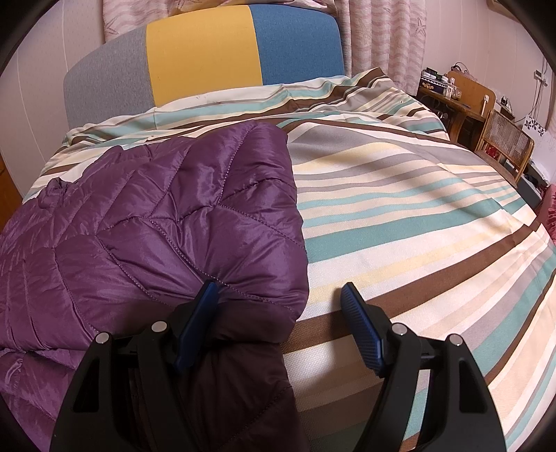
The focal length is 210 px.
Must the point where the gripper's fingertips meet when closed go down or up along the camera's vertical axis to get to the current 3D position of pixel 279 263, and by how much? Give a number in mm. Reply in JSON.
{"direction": "up", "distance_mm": 21}

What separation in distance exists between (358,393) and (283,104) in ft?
2.36

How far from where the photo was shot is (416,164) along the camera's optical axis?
6.54 inches

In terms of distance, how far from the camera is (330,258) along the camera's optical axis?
130 mm

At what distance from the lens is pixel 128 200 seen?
12.9 cm

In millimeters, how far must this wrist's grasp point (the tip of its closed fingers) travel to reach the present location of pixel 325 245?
42

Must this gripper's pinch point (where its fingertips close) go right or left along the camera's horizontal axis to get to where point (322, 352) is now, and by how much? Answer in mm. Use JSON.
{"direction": "right", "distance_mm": 21}

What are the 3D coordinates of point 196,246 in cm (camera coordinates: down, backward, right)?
(0.8, -11.4, -4.6)

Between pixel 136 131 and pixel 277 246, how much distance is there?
65.5 cm

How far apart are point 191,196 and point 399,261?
0.468 feet

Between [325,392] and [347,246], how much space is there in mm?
90

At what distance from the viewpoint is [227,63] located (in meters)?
0.54

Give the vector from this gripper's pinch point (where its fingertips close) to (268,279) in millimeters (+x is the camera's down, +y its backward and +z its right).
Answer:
(-14, 28, -5)

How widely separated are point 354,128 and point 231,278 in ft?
0.67

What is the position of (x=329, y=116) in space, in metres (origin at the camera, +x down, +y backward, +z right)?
(-0.236, -0.381, 0.105)

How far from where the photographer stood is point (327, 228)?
0.478 ft

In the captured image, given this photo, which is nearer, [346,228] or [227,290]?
[227,290]

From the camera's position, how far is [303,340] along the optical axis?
0.321ft

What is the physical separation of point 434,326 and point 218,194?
6.24 inches

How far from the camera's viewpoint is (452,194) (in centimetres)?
15.4

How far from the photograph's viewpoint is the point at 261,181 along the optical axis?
0.13m

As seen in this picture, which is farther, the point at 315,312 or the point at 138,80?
the point at 138,80

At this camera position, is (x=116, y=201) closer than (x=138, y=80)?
Yes

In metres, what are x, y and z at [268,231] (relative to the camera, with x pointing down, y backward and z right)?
(0.000, -0.114, -0.005)

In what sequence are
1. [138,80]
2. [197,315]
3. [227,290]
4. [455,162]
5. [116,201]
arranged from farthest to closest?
[138,80]
[455,162]
[116,201]
[227,290]
[197,315]

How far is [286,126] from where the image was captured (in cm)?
21.1

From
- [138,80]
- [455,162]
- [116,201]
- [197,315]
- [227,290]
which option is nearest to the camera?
[197,315]
